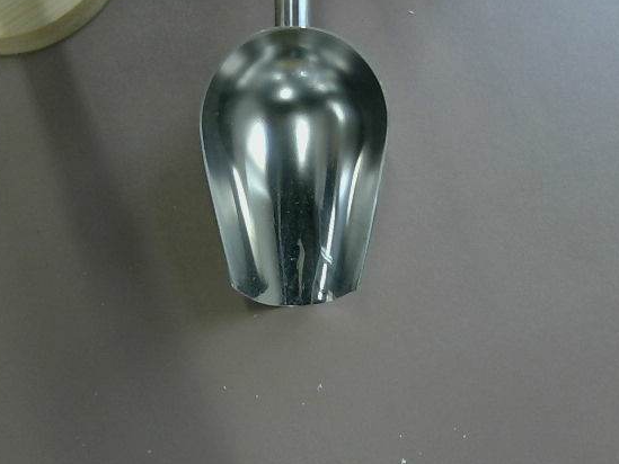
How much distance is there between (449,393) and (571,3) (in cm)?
24.8

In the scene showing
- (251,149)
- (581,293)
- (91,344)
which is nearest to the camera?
(251,149)

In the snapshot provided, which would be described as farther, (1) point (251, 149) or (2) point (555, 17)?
(2) point (555, 17)

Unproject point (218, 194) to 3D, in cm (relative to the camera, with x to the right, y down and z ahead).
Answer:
(-4.7, -2.0, 26.8)

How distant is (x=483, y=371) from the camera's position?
0.307 m

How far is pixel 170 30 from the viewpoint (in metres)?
0.305

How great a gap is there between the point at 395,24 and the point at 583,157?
13.9 centimetres

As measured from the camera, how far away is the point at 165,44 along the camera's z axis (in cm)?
30.4

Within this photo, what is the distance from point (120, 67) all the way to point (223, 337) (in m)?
0.170

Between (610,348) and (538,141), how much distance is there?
0.423 feet

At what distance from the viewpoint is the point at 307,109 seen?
266 mm

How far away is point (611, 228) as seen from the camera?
317mm

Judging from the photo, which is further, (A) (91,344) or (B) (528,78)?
(B) (528,78)

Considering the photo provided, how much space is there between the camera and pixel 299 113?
266 mm

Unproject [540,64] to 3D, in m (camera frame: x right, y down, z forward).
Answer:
(0.140, -0.102, 0.319)

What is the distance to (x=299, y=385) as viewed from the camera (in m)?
0.299

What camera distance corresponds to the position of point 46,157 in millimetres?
296

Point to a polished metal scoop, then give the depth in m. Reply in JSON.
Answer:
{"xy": [292, 169], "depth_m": 0.272}
